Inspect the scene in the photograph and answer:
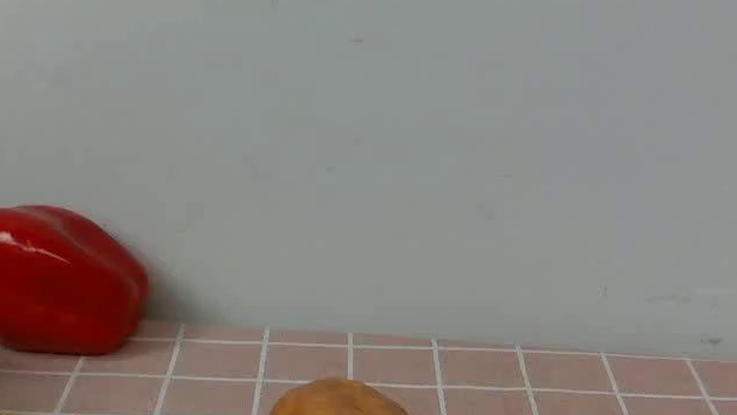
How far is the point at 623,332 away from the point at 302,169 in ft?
0.691

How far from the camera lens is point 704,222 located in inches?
23.32

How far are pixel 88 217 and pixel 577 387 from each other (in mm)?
289

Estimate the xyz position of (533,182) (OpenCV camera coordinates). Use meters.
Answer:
(0.091, -0.014, 0.588)

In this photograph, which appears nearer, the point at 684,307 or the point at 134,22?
the point at 134,22

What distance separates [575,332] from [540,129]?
0.126 meters

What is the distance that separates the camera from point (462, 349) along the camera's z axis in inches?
23.66

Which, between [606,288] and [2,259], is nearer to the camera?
[2,259]

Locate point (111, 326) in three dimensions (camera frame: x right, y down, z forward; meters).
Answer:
(-0.137, 0.064, 0.566)

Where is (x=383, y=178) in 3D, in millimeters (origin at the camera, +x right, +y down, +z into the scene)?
(8, -16, 589)

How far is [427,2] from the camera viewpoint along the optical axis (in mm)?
555

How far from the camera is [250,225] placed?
0.602 metres

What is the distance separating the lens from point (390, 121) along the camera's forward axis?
577 mm

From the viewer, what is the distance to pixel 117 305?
0.565m

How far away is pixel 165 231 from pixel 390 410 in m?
0.226

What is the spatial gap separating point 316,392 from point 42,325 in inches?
7.44

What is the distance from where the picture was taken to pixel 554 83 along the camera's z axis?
56.7 centimetres

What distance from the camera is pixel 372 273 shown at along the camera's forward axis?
24.04 inches

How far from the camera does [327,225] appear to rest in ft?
1.970

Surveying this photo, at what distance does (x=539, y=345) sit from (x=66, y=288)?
270 mm
